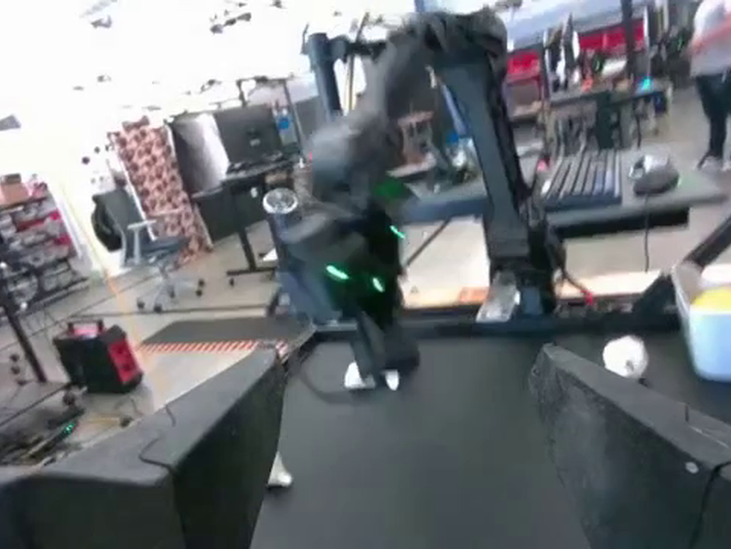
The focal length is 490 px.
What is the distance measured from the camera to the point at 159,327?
391.7 cm

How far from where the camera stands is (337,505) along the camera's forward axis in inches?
18.32

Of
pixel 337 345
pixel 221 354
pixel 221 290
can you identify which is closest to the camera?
pixel 337 345

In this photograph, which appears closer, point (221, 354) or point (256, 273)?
point (221, 354)

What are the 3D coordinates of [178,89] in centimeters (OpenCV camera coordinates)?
(-192.0, -190.4, 507.3)

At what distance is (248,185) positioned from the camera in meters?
4.353

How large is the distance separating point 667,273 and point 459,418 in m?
0.328

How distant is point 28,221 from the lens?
187.75 inches

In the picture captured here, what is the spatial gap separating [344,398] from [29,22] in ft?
18.080

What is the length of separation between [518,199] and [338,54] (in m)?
0.675

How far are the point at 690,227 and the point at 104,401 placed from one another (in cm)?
299.8

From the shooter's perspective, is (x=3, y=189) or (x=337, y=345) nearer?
(x=337, y=345)

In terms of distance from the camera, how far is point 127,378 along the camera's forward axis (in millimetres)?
2899

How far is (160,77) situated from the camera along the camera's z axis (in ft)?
16.437

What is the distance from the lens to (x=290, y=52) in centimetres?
517.8

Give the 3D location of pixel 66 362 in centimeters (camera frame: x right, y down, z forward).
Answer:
(-181.7, 53.3, 296.8)

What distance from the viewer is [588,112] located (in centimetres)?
344.5

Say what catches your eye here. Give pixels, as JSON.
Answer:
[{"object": "person", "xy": [719, 77]}]
